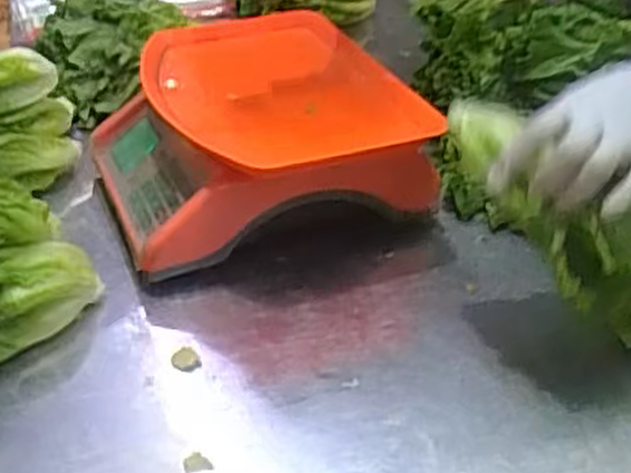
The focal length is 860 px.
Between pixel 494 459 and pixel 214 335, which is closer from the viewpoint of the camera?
pixel 494 459

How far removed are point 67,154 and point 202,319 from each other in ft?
0.909

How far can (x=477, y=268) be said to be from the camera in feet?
2.668

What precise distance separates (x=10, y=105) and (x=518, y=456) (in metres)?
0.602

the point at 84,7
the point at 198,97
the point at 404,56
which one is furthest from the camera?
the point at 404,56

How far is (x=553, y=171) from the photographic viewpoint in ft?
2.030

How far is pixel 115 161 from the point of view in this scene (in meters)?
0.885

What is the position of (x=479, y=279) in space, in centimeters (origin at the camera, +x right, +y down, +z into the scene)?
(15.0, 4.0, 79.9)

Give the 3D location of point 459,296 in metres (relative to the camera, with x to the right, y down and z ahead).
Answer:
(0.127, 0.053, 0.774)

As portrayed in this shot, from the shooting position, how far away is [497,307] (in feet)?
2.507

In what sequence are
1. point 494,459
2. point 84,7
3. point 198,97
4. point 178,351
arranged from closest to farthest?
point 494,459 < point 178,351 < point 198,97 < point 84,7

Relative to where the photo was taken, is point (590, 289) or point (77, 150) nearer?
point (590, 289)

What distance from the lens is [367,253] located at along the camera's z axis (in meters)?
0.820

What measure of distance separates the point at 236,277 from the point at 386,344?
0.156m

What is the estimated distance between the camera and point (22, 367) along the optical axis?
67.6 cm

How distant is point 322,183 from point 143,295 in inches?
7.44

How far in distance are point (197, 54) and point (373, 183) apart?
255 mm

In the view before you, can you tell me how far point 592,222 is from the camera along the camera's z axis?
0.612 metres

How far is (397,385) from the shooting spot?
0.679m

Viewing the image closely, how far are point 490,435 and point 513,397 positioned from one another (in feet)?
0.153

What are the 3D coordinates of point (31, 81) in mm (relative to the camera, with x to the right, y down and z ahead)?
(-293, -160, 869)

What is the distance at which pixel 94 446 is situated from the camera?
61.6cm

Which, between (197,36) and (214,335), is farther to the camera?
(197,36)
